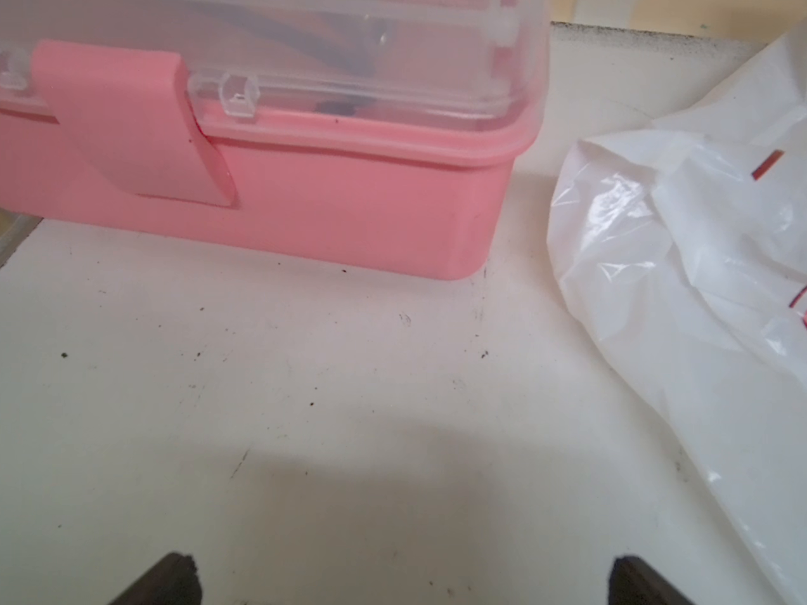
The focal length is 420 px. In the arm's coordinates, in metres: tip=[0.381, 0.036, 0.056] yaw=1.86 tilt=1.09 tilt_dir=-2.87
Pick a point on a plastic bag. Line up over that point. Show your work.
Plastic bag: pixel (781, 240)
Going straight down, the gripper lands at: (402, 598)
Gap right in the picture: about 0.148 m
Gap up in the picture: about 0.109 m
Picture right, in the arm's axes = (cos(yaw), sin(yaw)) = (cos(1.86), sin(1.86)) = (-0.285, 0.958)
Picture up, in the arm's axes = (-sin(yaw), cos(yaw)) = (-0.958, -0.285)
Move = gap right * picture right + gap up * picture up = 0.148 * (-0.285, 0.958) + 0.109 * (-0.958, -0.285) = (-0.147, 0.111) m
Target = tip + move = (0.381, 0.036) + (-0.147, 0.111) = (0.234, 0.147) m
Length of the move = sqrt((-0.147)^2 + 0.111^2) = 0.184 m
Lined up to begin with (within 0.02 m)? 0.184 >= 0.02, so no
